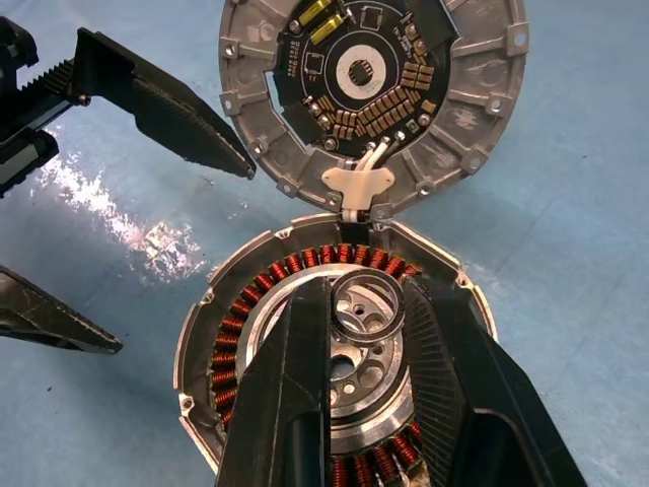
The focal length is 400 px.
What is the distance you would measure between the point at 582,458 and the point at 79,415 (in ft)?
0.59

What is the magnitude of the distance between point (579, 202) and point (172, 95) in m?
0.17

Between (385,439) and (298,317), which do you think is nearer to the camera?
(298,317)

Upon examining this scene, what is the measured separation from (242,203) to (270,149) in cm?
5.5

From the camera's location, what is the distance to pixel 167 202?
205mm

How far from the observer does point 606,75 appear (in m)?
0.19

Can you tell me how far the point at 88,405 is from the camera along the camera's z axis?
0.16 m

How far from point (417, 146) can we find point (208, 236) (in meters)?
0.11

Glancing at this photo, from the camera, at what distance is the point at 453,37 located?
0.11 metres

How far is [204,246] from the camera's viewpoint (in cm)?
18.6

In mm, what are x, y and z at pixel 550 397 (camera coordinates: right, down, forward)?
(75, 50, 129)

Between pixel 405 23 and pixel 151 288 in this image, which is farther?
pixel 151 288

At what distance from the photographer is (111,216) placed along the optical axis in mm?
209

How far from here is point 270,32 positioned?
0.13m

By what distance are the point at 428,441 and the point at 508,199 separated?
12.5 cm

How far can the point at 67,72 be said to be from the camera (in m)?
0.16

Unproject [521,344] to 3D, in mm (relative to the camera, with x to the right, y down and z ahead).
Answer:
(70, 35, 138)

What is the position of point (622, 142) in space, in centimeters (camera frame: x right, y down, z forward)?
(13.2, -4.4, 17.2)

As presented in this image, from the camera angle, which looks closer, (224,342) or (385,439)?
(385,439)

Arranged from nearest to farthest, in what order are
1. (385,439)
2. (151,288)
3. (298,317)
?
(298,317), (385,439), (151,288)

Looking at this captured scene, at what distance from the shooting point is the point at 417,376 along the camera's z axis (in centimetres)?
8.5

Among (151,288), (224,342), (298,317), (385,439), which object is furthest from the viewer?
(151,288)

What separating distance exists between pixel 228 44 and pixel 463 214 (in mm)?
113
